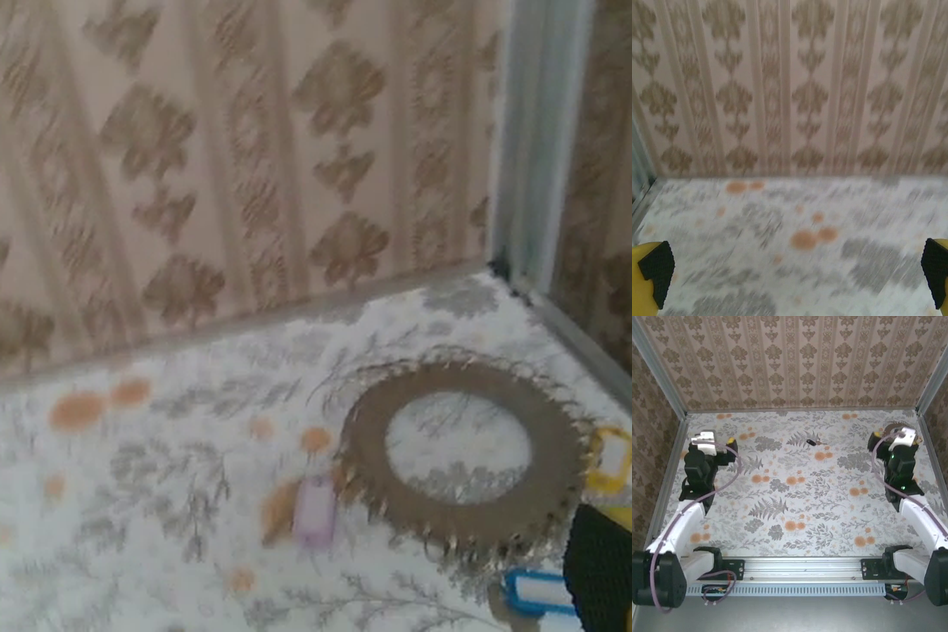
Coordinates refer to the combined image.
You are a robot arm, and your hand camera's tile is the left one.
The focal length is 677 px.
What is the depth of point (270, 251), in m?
0.548
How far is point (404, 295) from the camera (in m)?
0.540
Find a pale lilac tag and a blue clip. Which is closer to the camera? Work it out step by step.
Pale lilac tag: at (313, 508), depth ≈ 38.7 cm
Blue clip: at (539, 589), depth ≈ 33.1 cm
Comparison: 33.1 < 38.7
Answer: blue clip
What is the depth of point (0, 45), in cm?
42.3
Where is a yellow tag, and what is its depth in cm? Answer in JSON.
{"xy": [605, 460], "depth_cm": 38.6}
